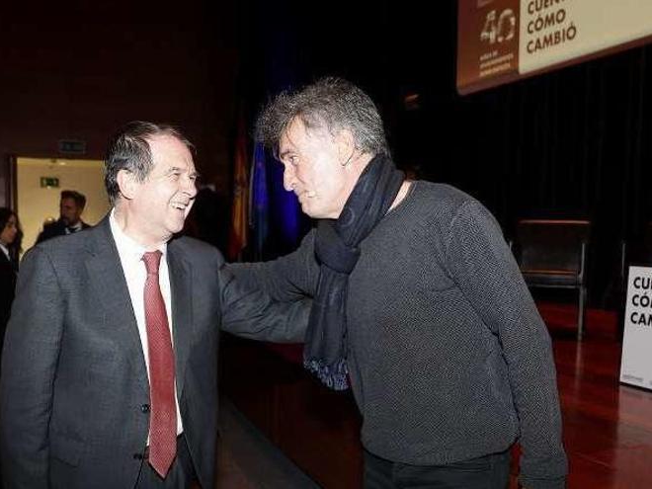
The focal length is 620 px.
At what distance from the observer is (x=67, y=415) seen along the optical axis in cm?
152

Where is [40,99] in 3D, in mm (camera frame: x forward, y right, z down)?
(9148, -4223, -2145)

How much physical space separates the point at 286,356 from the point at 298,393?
0.44 metres

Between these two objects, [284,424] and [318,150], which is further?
[284,424]

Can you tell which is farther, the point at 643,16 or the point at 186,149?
the point at 643,16

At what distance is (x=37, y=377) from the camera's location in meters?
1.45

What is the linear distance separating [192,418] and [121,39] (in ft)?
29.9

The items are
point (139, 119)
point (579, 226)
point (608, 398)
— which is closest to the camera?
point (608, 398)

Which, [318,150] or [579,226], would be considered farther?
[579,226]

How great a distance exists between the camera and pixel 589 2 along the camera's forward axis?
3918 millimetres

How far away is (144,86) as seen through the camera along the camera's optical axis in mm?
9661

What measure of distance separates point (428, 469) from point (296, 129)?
2.70 feet

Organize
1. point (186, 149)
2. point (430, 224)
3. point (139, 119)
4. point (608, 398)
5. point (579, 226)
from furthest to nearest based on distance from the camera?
point (139, 119)
point (579, 226)
point (608, 398)
point (186, 149)
point (430, 224)

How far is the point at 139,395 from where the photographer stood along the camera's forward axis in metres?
1.52

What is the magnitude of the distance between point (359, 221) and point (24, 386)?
0.88m

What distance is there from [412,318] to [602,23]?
3.30m

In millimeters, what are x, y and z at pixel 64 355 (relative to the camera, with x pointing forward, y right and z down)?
(1513, -638, 270)

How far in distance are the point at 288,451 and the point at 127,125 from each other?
2537 millimetres

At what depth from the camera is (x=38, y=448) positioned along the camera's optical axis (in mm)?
1483

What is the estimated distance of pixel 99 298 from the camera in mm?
1522

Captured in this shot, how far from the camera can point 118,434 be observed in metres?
1.51

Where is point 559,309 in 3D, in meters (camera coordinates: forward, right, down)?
(6.68, 2.50, 0.70)

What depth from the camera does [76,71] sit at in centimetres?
934
